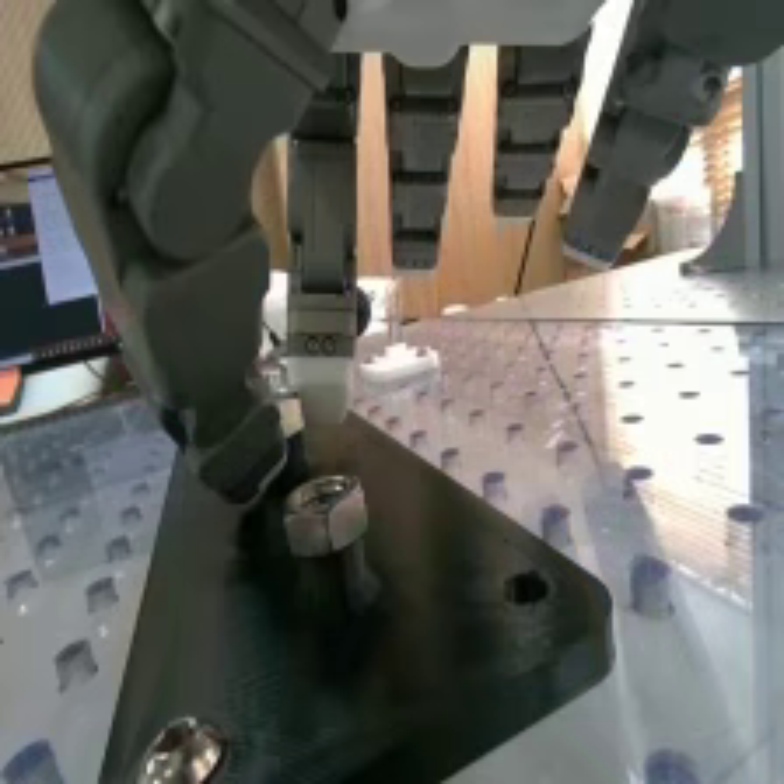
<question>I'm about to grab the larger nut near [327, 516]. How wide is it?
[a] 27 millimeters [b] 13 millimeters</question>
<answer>b</answer>
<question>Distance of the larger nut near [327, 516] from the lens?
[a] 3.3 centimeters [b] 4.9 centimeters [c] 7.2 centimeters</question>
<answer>c</answer>
